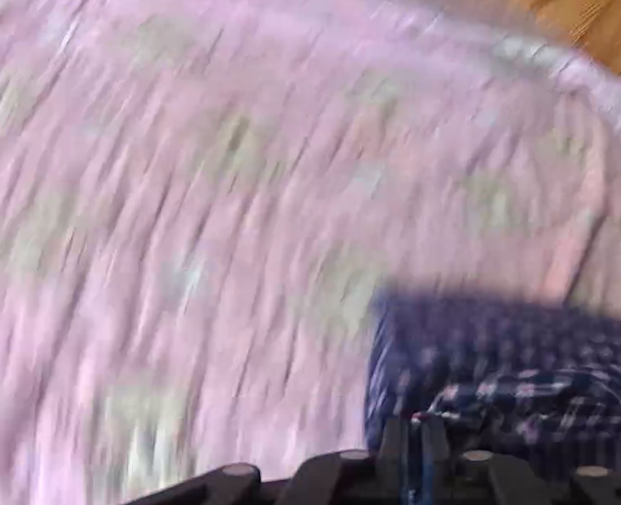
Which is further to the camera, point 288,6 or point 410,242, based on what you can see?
point 288,6

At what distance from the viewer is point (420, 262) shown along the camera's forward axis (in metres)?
0.29

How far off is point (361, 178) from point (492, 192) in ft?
0.31

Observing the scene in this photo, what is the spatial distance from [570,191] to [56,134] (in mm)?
355

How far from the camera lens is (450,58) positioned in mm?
406

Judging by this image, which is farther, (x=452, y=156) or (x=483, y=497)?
(x=452, y=156)

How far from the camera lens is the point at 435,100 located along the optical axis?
0.37 metres

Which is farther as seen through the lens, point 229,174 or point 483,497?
point 229,174

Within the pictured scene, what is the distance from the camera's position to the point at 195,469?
19.9 centimetres

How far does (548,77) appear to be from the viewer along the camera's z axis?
1.445 feet

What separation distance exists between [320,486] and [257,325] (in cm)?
16.0

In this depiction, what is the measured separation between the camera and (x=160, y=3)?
35.6 centimetres

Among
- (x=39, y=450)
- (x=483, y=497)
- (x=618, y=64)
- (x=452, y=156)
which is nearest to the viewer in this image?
(x=483, y=497)

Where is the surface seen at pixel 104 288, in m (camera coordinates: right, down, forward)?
(-0.097, 0.015, 0.234)

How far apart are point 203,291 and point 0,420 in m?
0.11

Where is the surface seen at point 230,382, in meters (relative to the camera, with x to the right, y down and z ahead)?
(-0.036, 0.055, 0.224)

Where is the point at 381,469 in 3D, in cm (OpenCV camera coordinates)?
(1.3, 4.3, 9.7)

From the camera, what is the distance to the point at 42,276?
229 millimetres

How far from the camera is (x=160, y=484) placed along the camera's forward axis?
0.630ft

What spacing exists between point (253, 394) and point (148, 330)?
5.6cm

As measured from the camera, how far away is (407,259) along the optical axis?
11.21 inches

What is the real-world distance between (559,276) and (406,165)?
0.12 meters

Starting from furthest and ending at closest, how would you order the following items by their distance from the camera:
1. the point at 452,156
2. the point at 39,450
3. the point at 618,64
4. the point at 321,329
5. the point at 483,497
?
the point at 618,64
the point at 452,156
the point at 321,329
the point at 39,450
the point at 483,497
